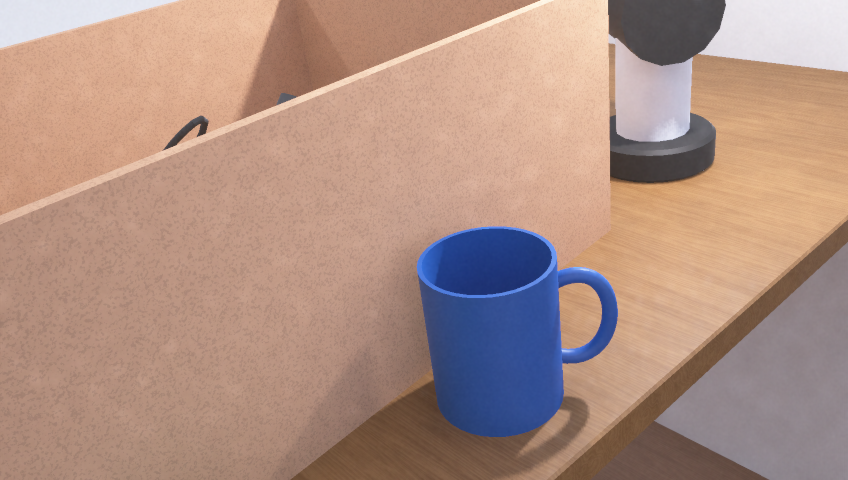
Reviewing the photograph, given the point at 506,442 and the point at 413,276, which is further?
the point at 413,276

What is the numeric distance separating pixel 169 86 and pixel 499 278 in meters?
0.43

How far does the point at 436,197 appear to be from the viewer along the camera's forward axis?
50.1 cm

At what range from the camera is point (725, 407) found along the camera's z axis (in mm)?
1351

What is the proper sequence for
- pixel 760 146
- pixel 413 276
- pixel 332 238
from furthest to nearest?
1. pixel 760 146
2. pixel 413 276
3. pixel 332 238

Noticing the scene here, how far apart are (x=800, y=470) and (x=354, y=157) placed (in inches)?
45.87

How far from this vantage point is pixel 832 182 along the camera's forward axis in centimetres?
71.4

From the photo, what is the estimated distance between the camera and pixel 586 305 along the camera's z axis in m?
0.59

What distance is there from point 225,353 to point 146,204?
0.318 feet

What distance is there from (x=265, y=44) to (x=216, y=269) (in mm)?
502

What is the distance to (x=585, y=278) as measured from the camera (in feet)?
1.52

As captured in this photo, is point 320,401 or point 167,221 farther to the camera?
point 320,401

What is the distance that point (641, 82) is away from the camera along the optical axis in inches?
29.09

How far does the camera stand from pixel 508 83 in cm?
52.7

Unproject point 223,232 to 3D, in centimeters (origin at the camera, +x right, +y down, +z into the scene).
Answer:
(-10.2, -0.4, 38.7)

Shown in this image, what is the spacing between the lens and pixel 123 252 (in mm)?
350

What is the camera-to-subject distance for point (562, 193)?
0.61 metres

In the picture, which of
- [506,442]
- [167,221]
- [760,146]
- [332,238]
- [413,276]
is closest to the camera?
[167,221]

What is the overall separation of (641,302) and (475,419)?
0.607 ft

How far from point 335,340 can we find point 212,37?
1.471ft

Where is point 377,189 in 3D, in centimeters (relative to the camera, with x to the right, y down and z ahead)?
(-2.8, -3.1, 46.0)

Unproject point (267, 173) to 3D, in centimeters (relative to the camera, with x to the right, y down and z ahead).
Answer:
(-8.2, -3.5, 39.8)
